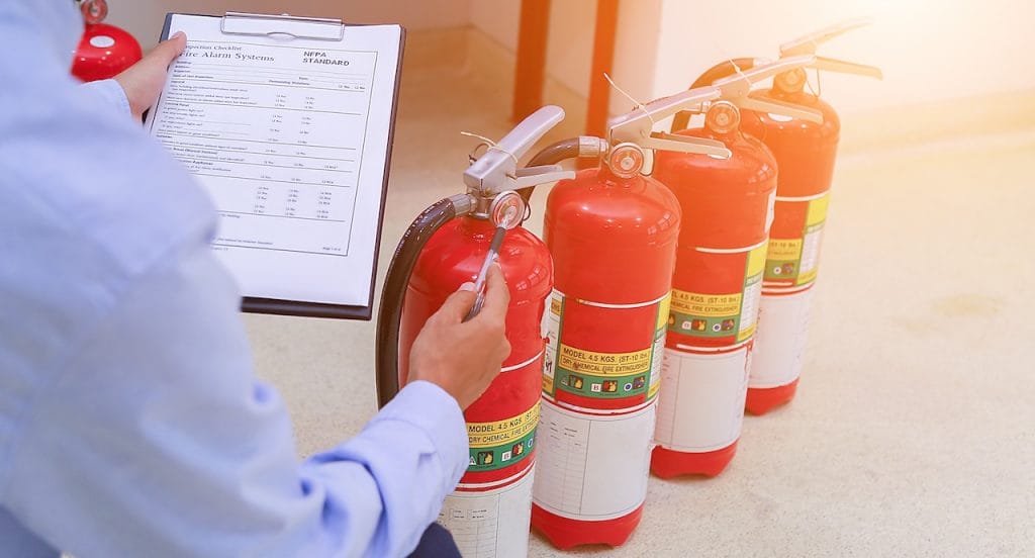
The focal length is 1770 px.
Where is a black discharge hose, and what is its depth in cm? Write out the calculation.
Pixel: (399, 291)
Edge pixels: (379, 406), (435, 202)
Size in pixels = √((435 − 379)² + (406 − 202)²) = 212 px
True size ≈ 20.1 cm
Depth = focal length × true size / size in pixels = 1770 × 20.1 / 212 = 167.8 cm
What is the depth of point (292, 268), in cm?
164.3
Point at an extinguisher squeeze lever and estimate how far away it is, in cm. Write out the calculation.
Pixel: (660, 111)
Edge pixels: (607, 128), (721, 142)
Size in pixels = √((721 − 607)² + (142 − 128)²) = 115 px
True size ≈ 12.0 cm
Depth = focal length × true size / size in pixels = 1770 × 12.0 / 115 = 184.7 cm
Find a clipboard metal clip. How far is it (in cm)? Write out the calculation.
Pixel: (282, 26)
Edge pixels: (219, 23), (344, 30)
Size in pixels = √((344 − 219)² + (30 − 23)²) = 125 px
True size ≈ 12.4 cm
Depth = focal length × true size / size in pixels = 1770 × 12.4 / 125 = 175.6 cm
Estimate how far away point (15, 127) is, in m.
1.15
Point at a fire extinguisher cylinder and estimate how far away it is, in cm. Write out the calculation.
Pixel: (606, 330)
Edge pixels: (578, 544), (638, 109)
Size in pixels = √((638 − 578)² + (544 − 109)²) = 439 px
True size ≈ 46.0 cm
Depth = focal length × true size / size in pixels = 1770 × 46.0 / 439 = 185.5 cm
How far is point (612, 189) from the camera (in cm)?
183.8
